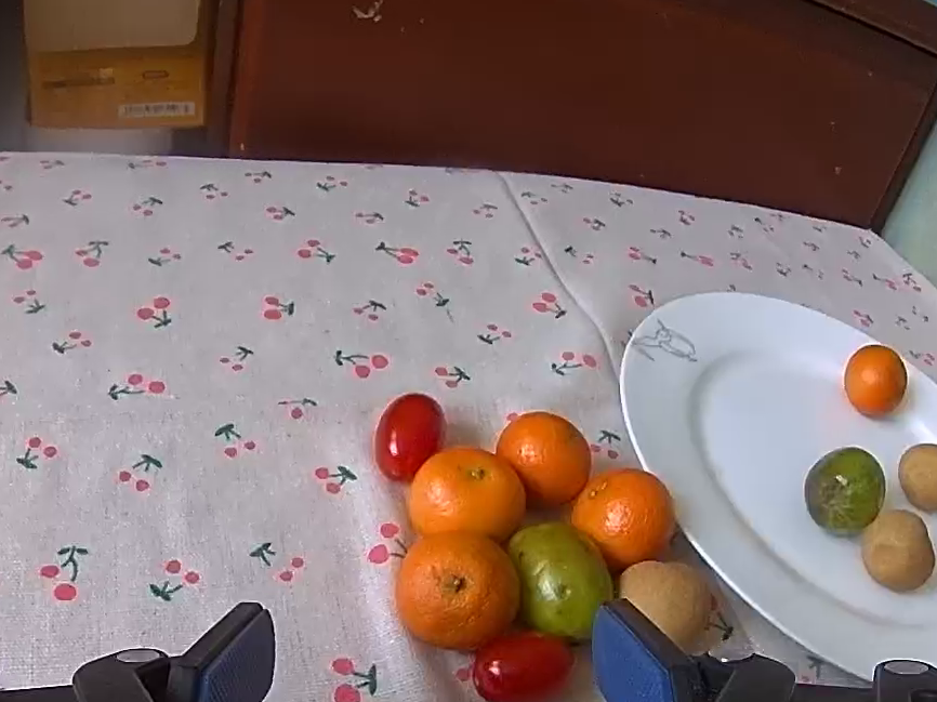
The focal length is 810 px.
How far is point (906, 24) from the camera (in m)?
0.38
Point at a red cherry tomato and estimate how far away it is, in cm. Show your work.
Pixel: (413, 424)
Edge pixels: (377, 464), (437, 403)
Span in the image = √((437 − 377)² + (464 − 403)²) = 86 px
Actual span ≈ 2.6 cm
Depth = focal length × actual span ÷ span in the image = 810 × 2.6 ÷ 86 = 24.5 cm
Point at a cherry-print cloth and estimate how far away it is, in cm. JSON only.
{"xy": [83, 414], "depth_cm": 23.2}
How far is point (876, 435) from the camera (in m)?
0.31
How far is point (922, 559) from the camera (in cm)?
23.4
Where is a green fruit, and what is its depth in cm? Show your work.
Pixel: (564, 585)
Edge pixels: (551, 522), (575, 640)
Span in the image = √((575 − 551)² + (640 − 522)²) = 120 px
Actual span ≈ 3.2 cm
Depth = focal length × actual span ÷ span in the image = 810 × 3.2 ÷ 120 = 21.6 cm
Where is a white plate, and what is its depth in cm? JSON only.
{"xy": [733, 385], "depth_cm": 30.8}
